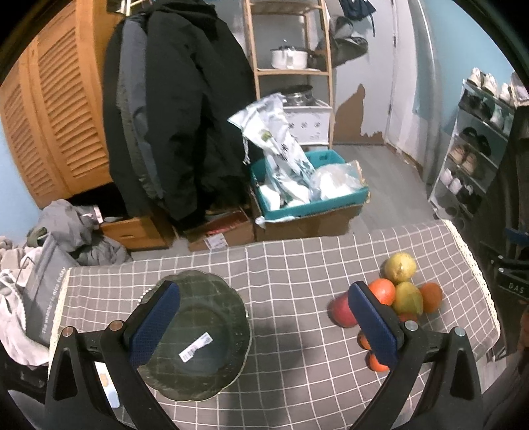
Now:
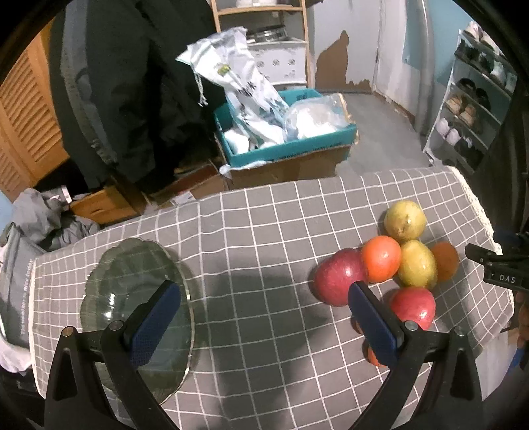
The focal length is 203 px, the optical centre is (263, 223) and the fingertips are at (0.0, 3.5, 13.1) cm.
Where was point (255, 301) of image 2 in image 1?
[288, 323]
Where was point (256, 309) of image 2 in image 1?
[289, 328]
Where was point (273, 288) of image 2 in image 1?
[303, 314]
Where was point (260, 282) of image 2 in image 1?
[293, 309]
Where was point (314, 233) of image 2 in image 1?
[332, 276]
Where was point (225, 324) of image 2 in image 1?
[268, 338]
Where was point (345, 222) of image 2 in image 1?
[355, 268]
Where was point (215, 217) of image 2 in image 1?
[260, 260]
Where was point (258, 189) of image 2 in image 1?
[292, 241]
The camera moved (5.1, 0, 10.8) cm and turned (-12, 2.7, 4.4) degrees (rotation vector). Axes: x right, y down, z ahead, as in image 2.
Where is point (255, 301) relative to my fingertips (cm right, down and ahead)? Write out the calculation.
In image 1: (288, 323)
Lens distortion: too large to triangulate
Estimated depth ≈ 24.4 cm
Right of the camera ≈ -1.0 cm
Down from the camera ≈ 10.0 cm
Offset = (right, down, depth) − fingertips = (-1.0, 10.0, 24.4) − (0.0, 3.5, 13.1) = (-1.0, 6.5, 11.3) cm
Between the fingers? no
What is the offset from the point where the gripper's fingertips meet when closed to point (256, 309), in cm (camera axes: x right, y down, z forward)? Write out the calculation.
In image 1: (289, 328)
Lens distortion: too large to triangulate
Estimated depth ≈ 23.9 cm
Right of the camera ≈ -0.9 cm
Down from the camera ≈ 10.8 cm
Offset = (right, down, depth) − fingertips = (-0.9, 10.8, 23.9) − (0.0, 3.5, 13.1) = (-0.9, 7.3, 10.8) cm
Between the fingers? no
